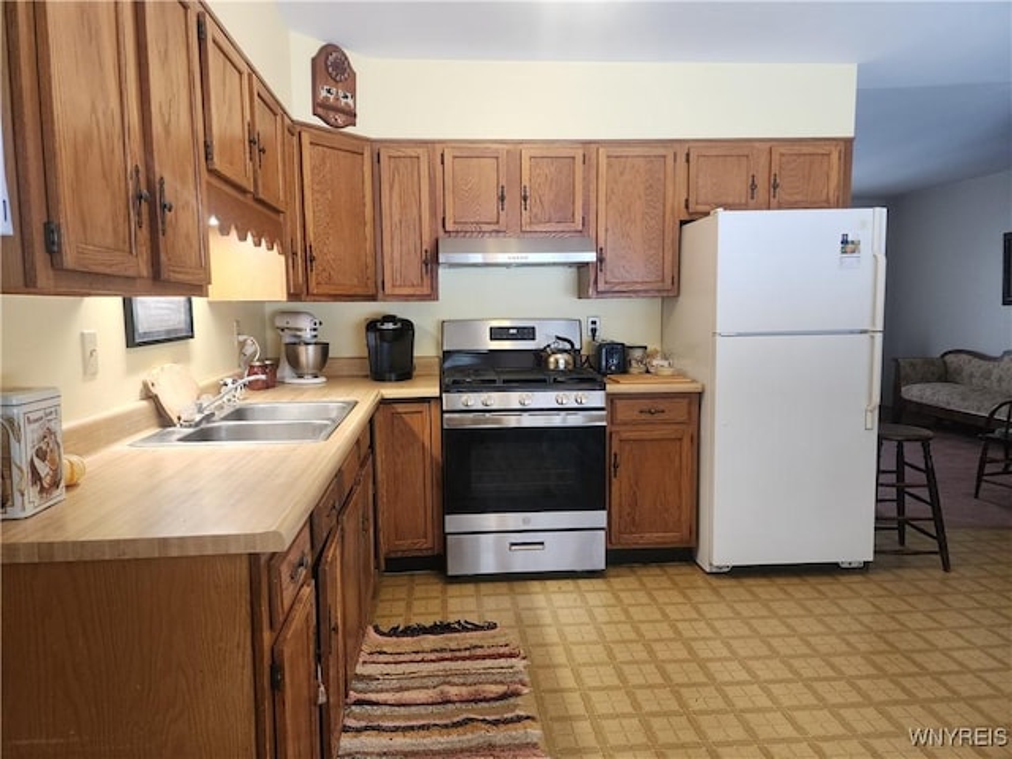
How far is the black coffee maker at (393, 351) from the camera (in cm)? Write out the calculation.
Edge pixels: (389, 314), (389, 381)
Actual span ≈ 33.5 cm
Span in the image = 381 − 314 = 67 px
Focal length ≈ 640 px
Depth = focal length × actual span / span in the image = 640 × 33.5 / 67 = 320.0 cm
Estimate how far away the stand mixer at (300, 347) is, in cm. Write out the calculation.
Edge pixels: (300, 311), (300, 383)
Actual span ≈ 36.1 cm
Span in the image = 383 − 311 = 72 px
Depth = focal length × actual span / span in the image = 640 × 36.1 / 72 = 320.9 cm
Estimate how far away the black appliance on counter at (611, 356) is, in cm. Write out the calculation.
Edge pixels: (591, 357), (627, 357)
Actual span ≈ 19.1 cm
Span in the image = 627 − 591 = 36 px
Depth = focal length × actual span / span in the image = 640 × 19.1 / 36 = 339.6 cm
